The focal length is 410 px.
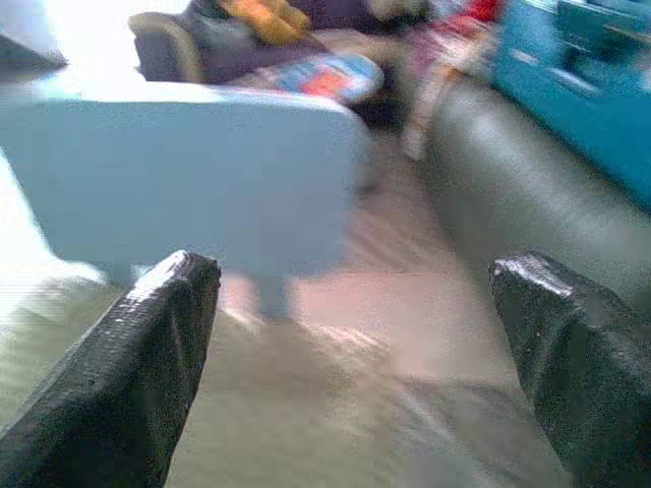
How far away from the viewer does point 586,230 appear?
23.18 inches

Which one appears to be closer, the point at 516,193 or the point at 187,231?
the point at 187,231

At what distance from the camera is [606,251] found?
550 millimetres

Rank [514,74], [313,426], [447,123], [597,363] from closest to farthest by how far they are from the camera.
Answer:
[597,363] < [313,426] < [514,74] < [447,123]

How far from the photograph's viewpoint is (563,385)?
7.5cm

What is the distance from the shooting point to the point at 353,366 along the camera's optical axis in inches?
17.79

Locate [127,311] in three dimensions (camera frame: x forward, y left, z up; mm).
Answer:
(69, 33, -13)

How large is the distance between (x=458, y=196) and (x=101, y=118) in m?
0.78

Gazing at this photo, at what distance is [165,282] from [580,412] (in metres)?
0.08

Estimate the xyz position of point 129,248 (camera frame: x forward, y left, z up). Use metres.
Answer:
(0.472, 0.226, -0.018)

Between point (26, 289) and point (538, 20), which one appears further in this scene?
point (538, 20)

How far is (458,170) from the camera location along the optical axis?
0.96 m

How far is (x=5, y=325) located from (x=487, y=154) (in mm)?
828

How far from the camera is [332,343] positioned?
0.47 metres

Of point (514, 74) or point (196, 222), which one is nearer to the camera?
point (196, 222)

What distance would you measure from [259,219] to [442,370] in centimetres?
64.7

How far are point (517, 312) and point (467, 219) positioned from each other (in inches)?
35.33

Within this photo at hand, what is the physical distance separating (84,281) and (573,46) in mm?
796

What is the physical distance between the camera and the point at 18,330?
17.68 inches

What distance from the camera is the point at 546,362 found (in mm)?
80

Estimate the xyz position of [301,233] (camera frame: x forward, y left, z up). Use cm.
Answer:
(44.0, 2.8, -0.1)

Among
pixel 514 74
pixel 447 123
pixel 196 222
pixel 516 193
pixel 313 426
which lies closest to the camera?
pixel 313 426

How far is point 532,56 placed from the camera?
80.8 centimetres
